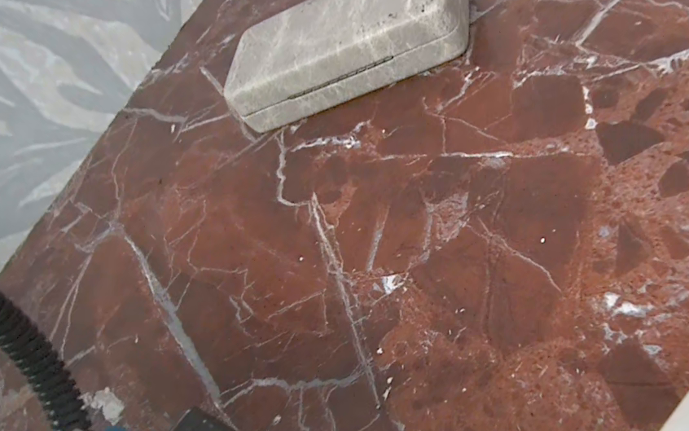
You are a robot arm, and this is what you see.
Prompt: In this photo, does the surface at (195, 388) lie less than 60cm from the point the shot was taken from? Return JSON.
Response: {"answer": true}

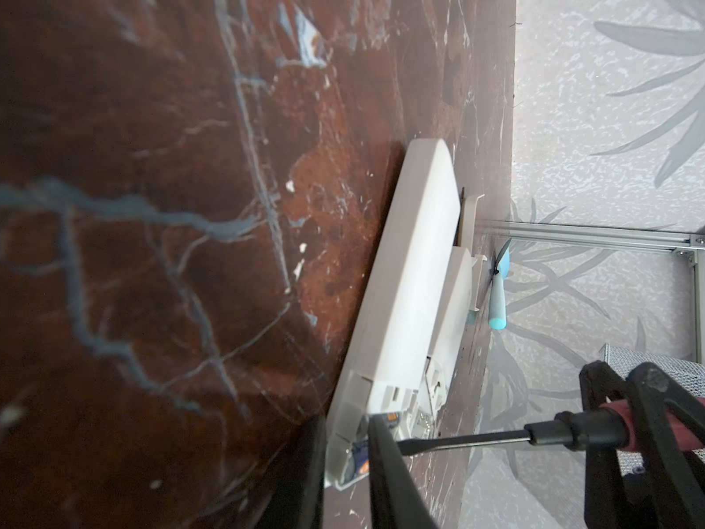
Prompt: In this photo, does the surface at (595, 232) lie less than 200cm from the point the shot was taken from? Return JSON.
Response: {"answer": true}

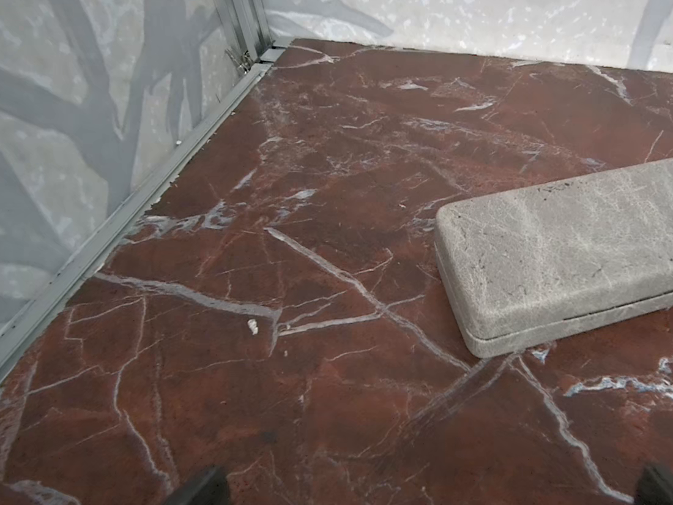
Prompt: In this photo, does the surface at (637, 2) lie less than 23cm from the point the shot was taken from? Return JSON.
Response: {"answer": false}

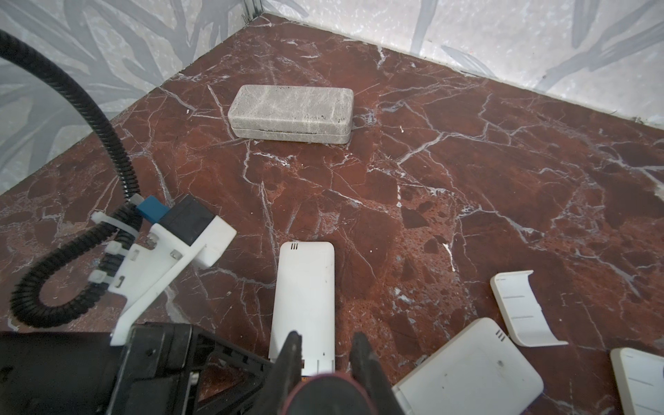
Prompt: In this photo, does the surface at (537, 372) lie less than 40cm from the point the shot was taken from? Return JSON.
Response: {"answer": true}

